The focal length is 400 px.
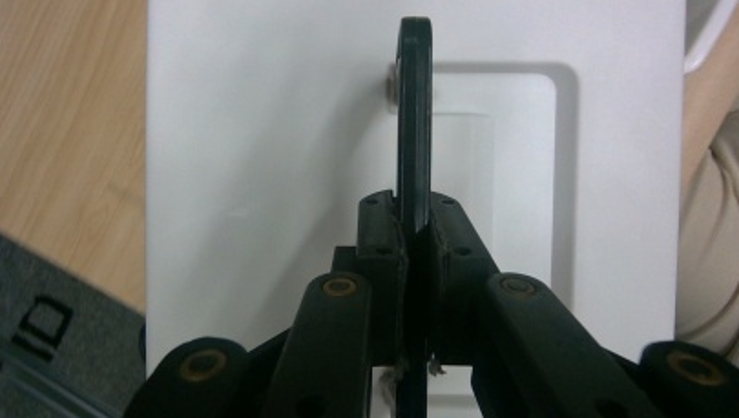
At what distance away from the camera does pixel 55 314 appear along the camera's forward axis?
0.988 metres

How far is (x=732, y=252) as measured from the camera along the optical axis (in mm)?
331

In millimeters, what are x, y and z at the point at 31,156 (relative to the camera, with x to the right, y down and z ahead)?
(-293, -46, 341)

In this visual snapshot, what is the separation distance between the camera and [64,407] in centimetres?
97.6

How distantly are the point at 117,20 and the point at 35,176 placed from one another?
15.2 centimetres

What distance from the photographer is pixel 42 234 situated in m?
0.338

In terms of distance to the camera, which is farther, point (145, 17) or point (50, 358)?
point (50, 358)

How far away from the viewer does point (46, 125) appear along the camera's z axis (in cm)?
34.1

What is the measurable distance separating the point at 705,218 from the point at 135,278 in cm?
48.6

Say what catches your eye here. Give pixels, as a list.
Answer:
- lid handle [415,130]

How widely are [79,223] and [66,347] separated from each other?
89.1cm

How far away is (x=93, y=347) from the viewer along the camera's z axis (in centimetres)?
97.6

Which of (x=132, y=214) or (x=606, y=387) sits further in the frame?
(x=132, y=214)

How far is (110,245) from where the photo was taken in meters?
0.334

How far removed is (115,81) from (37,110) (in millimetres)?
76

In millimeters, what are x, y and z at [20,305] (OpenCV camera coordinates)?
(-886, 246, 995)

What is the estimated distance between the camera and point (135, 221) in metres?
0.332
